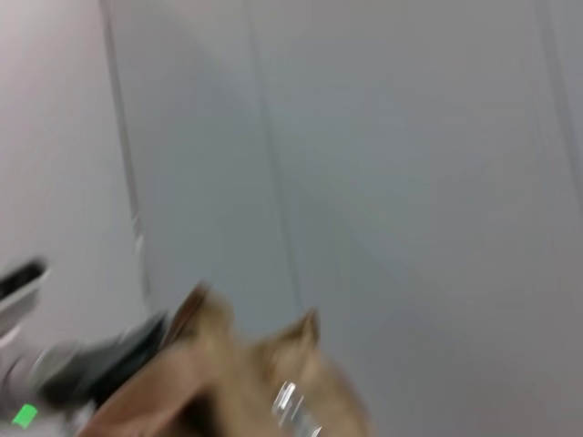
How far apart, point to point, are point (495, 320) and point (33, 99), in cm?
~85.7 cm
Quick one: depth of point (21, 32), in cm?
~100.6 cm
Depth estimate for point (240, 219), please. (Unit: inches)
~35.6 in
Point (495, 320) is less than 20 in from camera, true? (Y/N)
N
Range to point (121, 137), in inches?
~43.7 in
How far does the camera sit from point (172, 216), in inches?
~40.2 in
